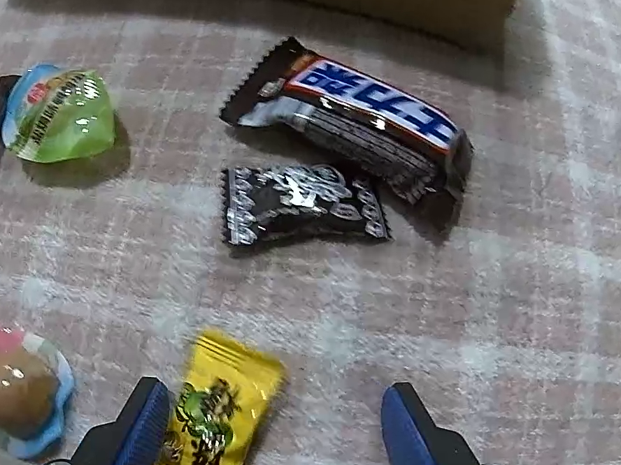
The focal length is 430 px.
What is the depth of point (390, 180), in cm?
12.5
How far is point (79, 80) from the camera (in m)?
0.126
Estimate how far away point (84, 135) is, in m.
0.126
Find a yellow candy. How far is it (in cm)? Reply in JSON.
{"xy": [231, 384], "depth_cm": 11.5}
